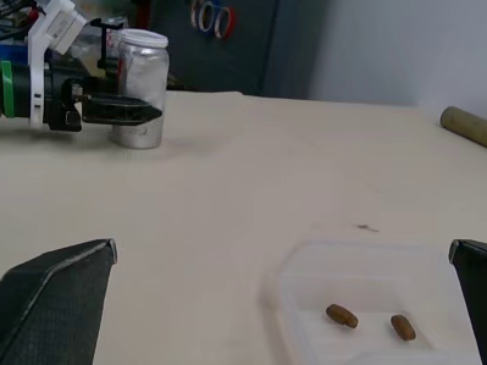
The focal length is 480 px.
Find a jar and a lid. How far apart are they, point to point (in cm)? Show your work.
Jar: pixel (144, 60), depth ≈ 46.1 cm
Lid: pixel (138, 37), depth ≈ 46.6 cm
Gap across the image ≈ 2.5 cm
Depth gap = 46.6 - 46.1 = 0.5 cm
Distance = √(gap across the image² + depth gap²) = √(2.5² + 0.5²) = 2.5 cm
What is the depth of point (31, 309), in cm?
6.6
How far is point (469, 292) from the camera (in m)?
0.096
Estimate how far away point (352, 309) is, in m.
0.321
